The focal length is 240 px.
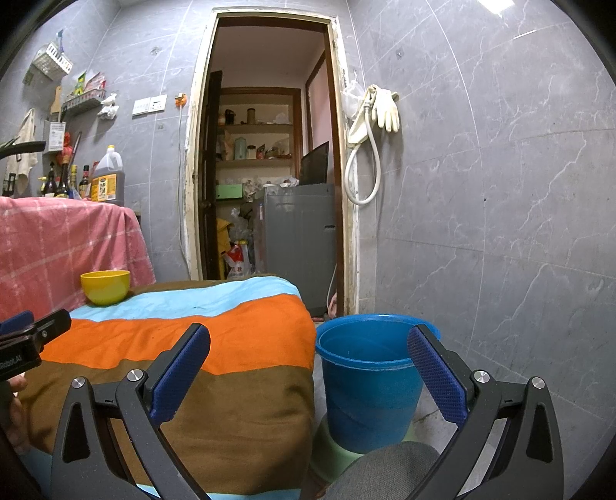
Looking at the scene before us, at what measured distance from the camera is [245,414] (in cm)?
19.6

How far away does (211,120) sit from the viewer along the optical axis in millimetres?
1594

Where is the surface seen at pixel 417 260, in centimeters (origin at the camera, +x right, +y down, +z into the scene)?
(42.0, 1.6, 82.3)

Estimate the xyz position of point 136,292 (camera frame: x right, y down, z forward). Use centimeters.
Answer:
(-42.6, 9.1, 48.1)

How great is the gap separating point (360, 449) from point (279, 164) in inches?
91.06

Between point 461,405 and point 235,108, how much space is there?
8.592ft

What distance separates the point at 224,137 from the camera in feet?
6.513

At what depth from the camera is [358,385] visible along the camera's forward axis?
0.356m

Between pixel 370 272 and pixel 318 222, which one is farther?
pixel 318 222

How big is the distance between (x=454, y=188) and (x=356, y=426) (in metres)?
0.694

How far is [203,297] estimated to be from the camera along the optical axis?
1.524 feet

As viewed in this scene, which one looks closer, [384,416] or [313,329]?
[313,329]

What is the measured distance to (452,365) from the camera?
0.231 feet

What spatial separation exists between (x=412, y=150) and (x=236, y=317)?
32.36 inches

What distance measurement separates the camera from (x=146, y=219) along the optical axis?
2.700ft

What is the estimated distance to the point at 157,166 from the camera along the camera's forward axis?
80.6cm
